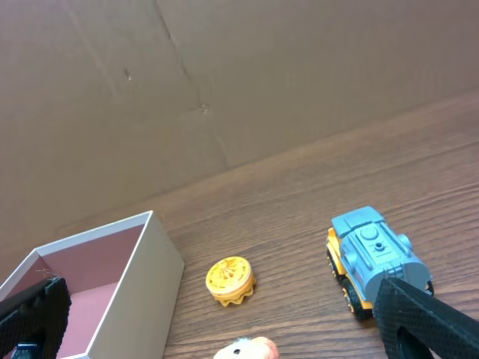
(1) Camera directions only: what left/right, up/down and forward/back move takes the yellow disc toy at x=231, y=280 to the toy truck at x=370, y=252?
Solution: 99 mm right; 53 mm up; 102 mm back.
(2) Would the yellow disc toy turn out too wide for fingers spreading to 30 mm?
Solution: Yes.
